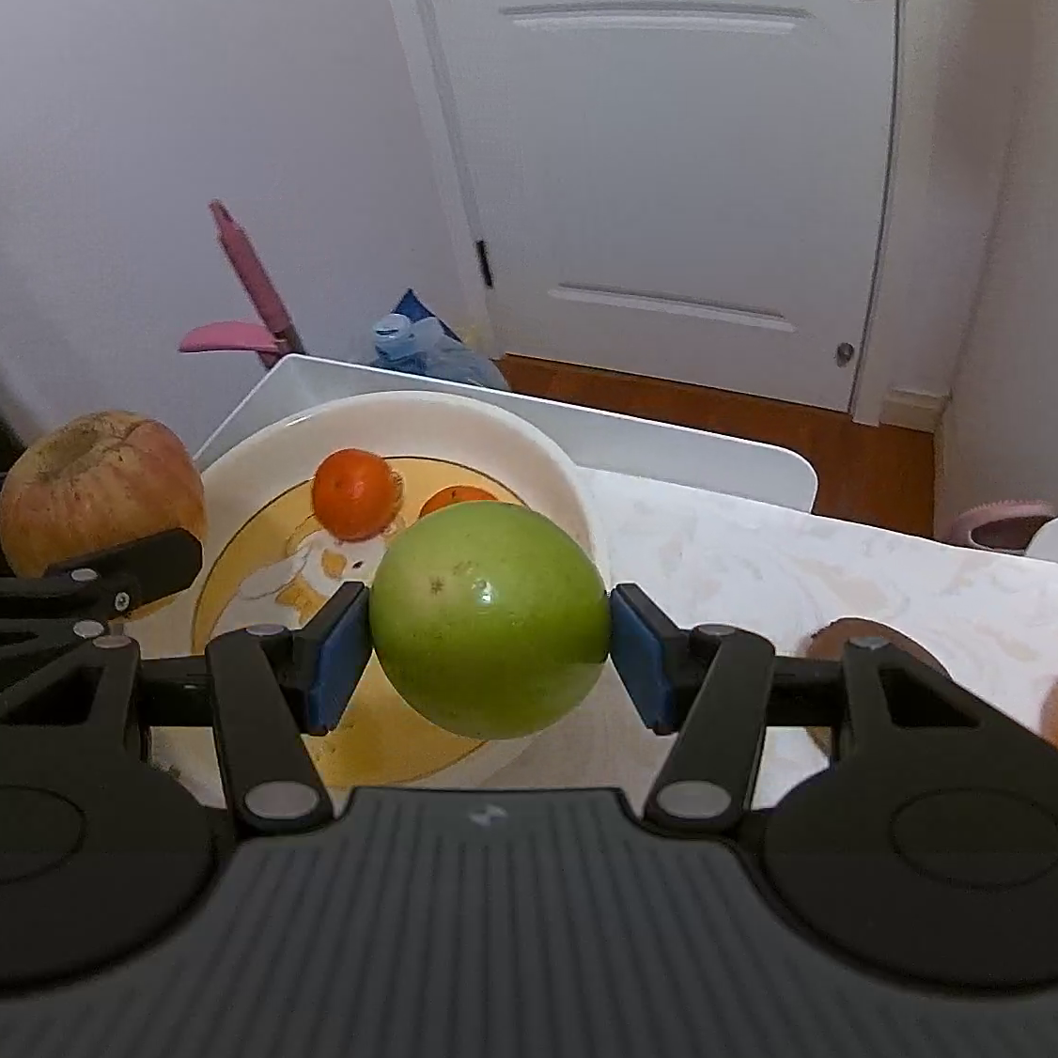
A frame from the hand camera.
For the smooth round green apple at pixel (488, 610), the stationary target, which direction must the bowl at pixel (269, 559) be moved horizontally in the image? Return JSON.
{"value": "right"}

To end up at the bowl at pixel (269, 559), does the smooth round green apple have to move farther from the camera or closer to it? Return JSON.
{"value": "farther"}

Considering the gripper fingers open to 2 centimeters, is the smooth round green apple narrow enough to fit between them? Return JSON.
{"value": false}

